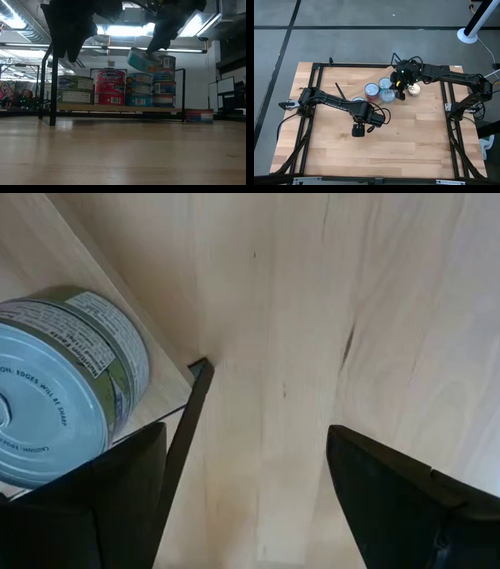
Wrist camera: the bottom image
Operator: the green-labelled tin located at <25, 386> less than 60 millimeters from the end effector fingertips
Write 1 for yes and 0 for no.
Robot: 0
